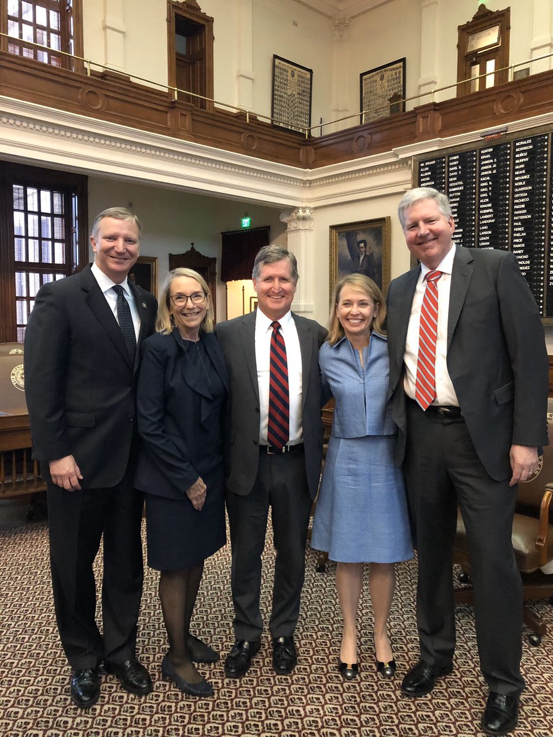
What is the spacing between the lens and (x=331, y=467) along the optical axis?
8.80ft

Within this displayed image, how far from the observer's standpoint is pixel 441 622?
2.59 m

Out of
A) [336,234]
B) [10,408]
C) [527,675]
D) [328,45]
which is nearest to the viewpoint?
[527,675]

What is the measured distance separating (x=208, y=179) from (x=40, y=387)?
8132 millimetres

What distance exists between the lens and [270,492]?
2.68 metres

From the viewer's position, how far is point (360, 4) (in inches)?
535

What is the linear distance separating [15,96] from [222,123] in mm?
3444

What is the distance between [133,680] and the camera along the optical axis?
8.35ft

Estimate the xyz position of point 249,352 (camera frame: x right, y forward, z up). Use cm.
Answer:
(-12, 264, 8)

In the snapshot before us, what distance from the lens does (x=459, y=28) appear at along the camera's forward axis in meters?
11.6

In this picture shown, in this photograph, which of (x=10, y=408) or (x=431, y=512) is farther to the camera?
(x=10, y=408)

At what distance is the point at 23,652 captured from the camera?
9.61ft

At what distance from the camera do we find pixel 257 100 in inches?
507

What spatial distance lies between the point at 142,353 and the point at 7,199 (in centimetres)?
933

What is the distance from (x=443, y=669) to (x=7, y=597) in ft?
8.56

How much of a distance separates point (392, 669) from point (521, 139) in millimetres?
7802

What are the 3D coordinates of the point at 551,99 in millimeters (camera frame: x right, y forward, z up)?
(3774, 7859, 3698)

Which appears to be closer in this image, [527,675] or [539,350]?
[539,350]

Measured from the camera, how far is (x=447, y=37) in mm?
11992

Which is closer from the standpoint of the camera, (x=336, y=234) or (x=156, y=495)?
(x=156, y=495)

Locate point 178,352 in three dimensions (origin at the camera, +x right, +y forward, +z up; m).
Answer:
(-0.42, 2.43, 0.07)

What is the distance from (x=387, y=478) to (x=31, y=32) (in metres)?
11.1

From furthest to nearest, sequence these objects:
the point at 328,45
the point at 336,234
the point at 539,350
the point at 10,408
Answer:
the point at 328,45
the point at 336,234
the point at 10,408
the point at 539,350
